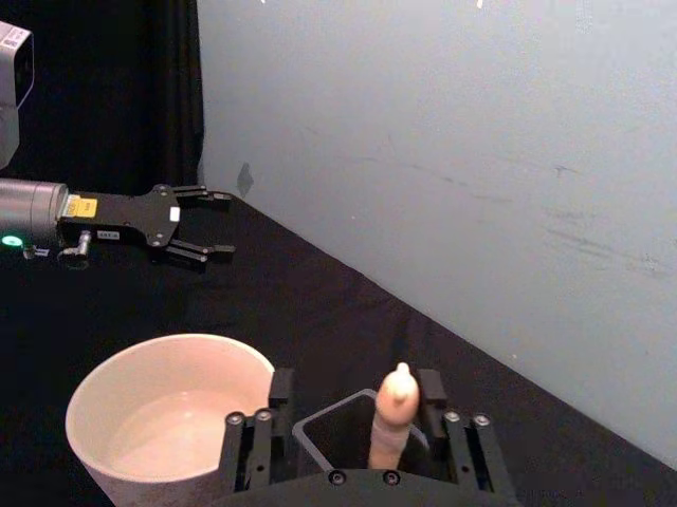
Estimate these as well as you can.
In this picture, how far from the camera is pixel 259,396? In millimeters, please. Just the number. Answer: 310
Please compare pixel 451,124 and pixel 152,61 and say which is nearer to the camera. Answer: pixel 451,124
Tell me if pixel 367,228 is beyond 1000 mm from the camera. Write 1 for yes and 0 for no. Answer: 0
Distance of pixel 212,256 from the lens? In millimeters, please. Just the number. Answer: 385
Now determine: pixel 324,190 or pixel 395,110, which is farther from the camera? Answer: pixel 324,190
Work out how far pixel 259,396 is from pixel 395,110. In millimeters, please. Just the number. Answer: 385
